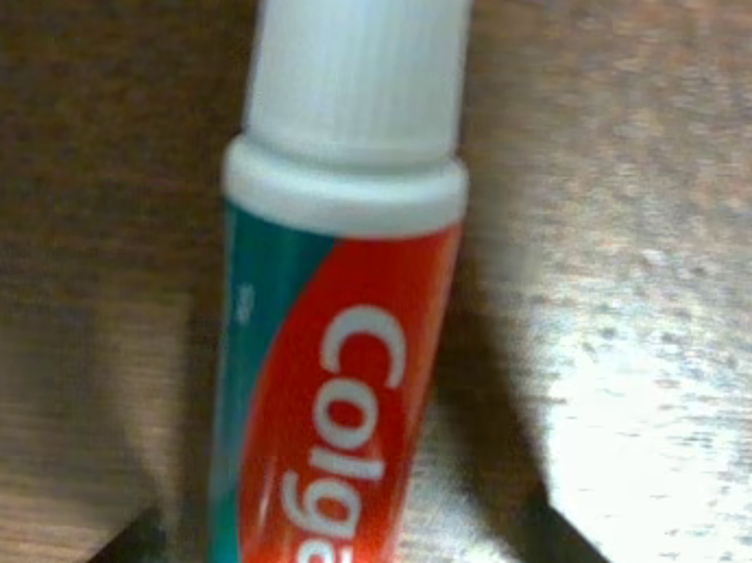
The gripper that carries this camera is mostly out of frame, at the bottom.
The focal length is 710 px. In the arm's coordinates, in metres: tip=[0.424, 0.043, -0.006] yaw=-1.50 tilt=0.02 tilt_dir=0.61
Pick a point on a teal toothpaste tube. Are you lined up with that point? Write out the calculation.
Teal toothpaste tube: at (345, 182)
Going straight down, the gripper lands at: (325, 547)
Error right in the picture ≈ 0.001 m
Error up in the picture ≈ 0.055 m
Picture right, in the arm's axes = (cos(yaw), sin(yaw)) = (cos(-1.50), sin(-1.50)) = (0.071, -0.997)
Picture up, in the arm's axes = (-sin(yaw), cos(yaw)) = (0.997, 0.071)
Move = error right × picture right + error up × picture up = 0.001 × (0.071, -0.997) + 0.055 × (0.997, 0.071) = (0.055, 0.003) m
New position = tip + move = (0.424, 0.043) + (0.055, 0.003) = (0.479, 0.046) m
Distance to move = √(0.055² + 0.003²) = 0.055 m
Lined up (within 0.02 m)? 0.055 ≥ 0.02, so no
